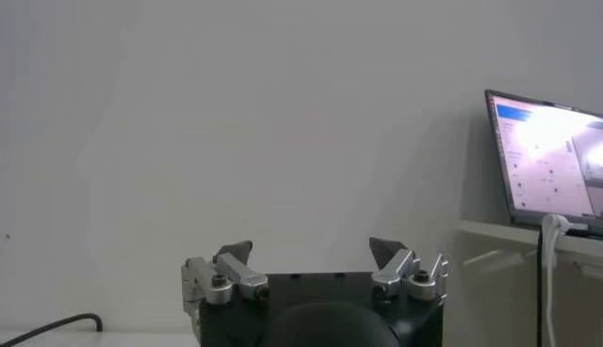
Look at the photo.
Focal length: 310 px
Would you say the point at [10, 190] sits under 22 cm away from the camera? (Y/N)
=> N.
Tell me if the point at [460, 124] is farther away than the point at [430, 290]. (Y/N)
=> Y.
From where this photo was taken, how far away is the point at [69, 52]? Tell me briefly.
=> From the lens, the point at [69, 52] is about 46.4 cm away.
Say the depth of the point at [281, 156]. Tell me briefly.
=> The range from the camera to the point at [281, 156] is 52.2 cm.
How far off is the point at [235, 108] from whoever took this picture? Tell me briefly.
=> The range from the camera to the point at [235, 108] is 51.0 cm.
Depth to the point at [185, 147], please. Tell me briefly.
=> The point at [185, 147] lies at roughly 49.3 cm from the camera.
Roughly how far is the point at [281, 156] from the point at [430, 290] in the actual scene? Tell me briefly.
=> The point at [430, 290] lies at a distance from the point at [281, 156] of about 39.9 cm.
